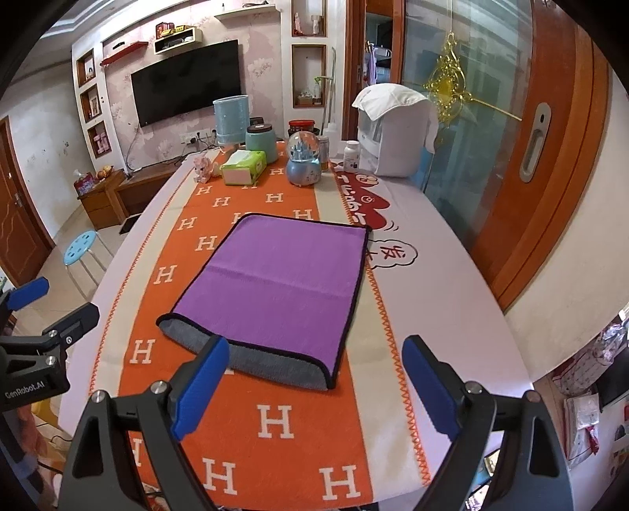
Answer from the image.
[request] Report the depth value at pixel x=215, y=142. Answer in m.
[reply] Around 1.972 m.
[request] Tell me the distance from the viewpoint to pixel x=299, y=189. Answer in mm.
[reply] Around 646 mm.
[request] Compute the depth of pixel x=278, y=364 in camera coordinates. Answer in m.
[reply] Around 0.293 m.
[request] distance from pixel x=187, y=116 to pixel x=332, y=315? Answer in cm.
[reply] Around 239.6 cm.
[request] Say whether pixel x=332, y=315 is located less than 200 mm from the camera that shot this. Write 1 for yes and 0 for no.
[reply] 0
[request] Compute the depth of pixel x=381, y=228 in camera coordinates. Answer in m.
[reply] Around 0.526 m.
